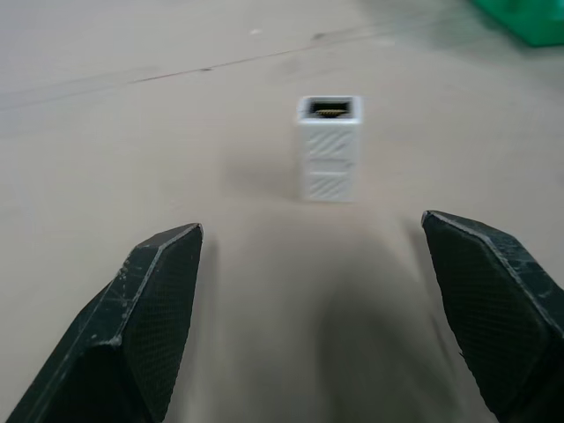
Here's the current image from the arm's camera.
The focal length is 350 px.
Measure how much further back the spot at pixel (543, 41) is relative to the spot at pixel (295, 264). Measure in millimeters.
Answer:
80
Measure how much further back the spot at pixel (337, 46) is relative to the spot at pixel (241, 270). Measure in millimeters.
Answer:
99
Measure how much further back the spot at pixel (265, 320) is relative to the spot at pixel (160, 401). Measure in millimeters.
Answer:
26
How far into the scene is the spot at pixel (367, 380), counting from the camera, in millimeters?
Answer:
81
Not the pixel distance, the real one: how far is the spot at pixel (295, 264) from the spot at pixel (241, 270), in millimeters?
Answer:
16
